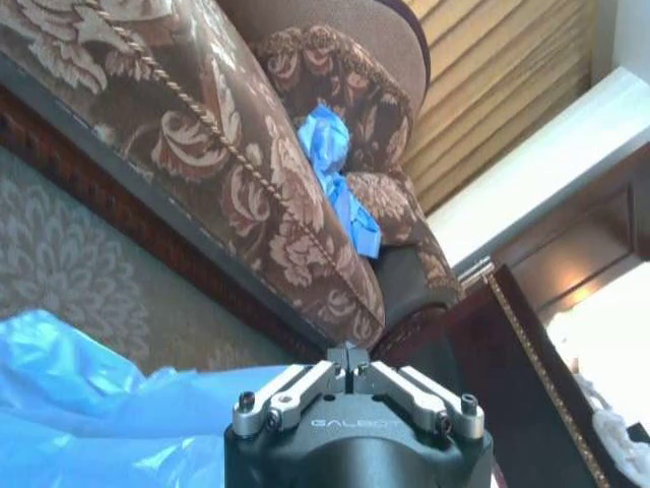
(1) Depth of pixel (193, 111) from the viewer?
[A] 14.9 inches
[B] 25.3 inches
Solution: [B] 25.3 inches
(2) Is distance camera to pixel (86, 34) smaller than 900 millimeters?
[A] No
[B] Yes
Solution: [B] Yes
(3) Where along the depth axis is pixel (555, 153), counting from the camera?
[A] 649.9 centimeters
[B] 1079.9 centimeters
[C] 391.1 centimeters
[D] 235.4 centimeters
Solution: [D] 235.4 centimeters
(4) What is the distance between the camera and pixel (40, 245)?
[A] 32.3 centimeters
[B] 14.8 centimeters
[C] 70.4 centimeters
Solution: [C] 70.4 centimeters
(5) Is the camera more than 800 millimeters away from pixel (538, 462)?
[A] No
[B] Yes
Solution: [A] No
